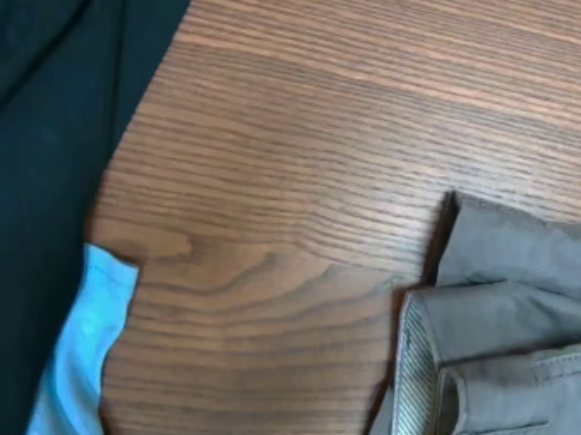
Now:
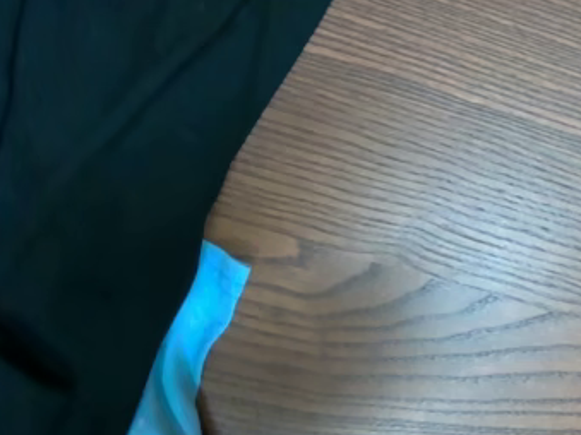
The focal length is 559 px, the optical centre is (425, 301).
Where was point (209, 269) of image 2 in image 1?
[96, 273]
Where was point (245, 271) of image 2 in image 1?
[133, 272]
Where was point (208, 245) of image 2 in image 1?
[91, 249]
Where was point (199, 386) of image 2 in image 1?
[100, 393]
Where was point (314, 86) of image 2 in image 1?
[189, 76]
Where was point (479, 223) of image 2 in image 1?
[375, 203]
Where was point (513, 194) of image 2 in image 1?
[408, 170]
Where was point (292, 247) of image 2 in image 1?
[183, 244]
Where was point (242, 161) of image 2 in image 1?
[121, 159]
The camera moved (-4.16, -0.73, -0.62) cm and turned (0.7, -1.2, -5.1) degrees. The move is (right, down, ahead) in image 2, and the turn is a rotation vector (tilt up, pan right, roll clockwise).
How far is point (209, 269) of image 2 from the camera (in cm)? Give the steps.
Same point in image 1: (96, 273)
Lens distortion: small
Without the rotation = (96, 273) rotated by (-0.7, 1.2, 5.1) degrees = (115, 252)
Shift in x = 115 - 209 = -94 px
Pixels from centre = 115 - 425 = -310 px
Depth = (focal length * move right - pixels from centre * move ahead) / shift = (559 * (-4.16) - (-310) * (-0.62)) / (-94) = (-2325.44 - 192.2) / (-94) = -2517.64 / (-94) = 26.8 cm
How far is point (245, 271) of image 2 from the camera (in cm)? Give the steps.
Same point in image 1: (133, 272)
Lens distortion: small
Without the rotation = (133, 272) rotated by (-0.7, 1.2, 5.1) degrees = (151, 254)
Shift in x = 151 - 245 = -94 px
Pixels from centre = 151 - 425 = -274 px
Depth = (focal length * move right - pixels from centre * move ahead) / shift = (559 * (-4.16) - (-274) * (-0.62)) / (-94) = (-2325.44 - 169.88) / (-94) = -2495.32 / (-94) = 26.5 cm
